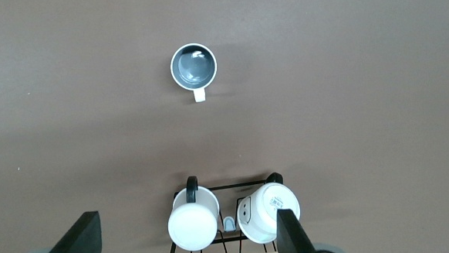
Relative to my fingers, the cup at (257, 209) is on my right.
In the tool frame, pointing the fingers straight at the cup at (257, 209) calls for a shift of 97 millimetres right and 155 millimetres down.
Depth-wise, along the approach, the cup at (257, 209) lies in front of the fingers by 329 millimetres.
